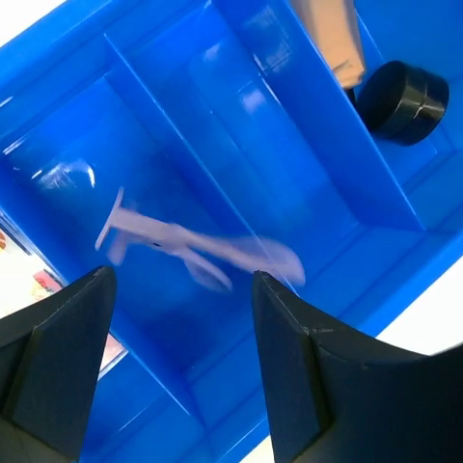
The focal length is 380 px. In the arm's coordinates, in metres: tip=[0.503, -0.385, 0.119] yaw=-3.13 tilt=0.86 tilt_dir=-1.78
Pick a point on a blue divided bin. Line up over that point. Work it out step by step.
Blue divided bin: pixel (203, 106)
Where the gripper would land: (152, 255)
Offset right in the image ≈ 0.030 m
Offset up in the image ≈ 0.093 m
Image right, in the arm's axes = (cos(yaw), sin(yaw)) = (cos(-3.13), sin(-3.13)) = (-1.000, -0.012)
Image up, in the arm's axes = (-sin(yaw), cos(yaw)) = (0.012, -1.000)
Move = offset right × image right + offset up × image up = 0.030 × (-1.000, -0.012) + 0.093 × (0.012, -1.000) = (-0.029, -0.093) m
Goal = tip + move = (0.503, -0.385) + (-0.029, -0.093) = (0.474, -0.478) m
Distance to move = √((-0.029)² + (-0.093)²) = 0.097 m
Lined up to begin with (within 0.02 m)? 0.097 ≥ 0.02, so no
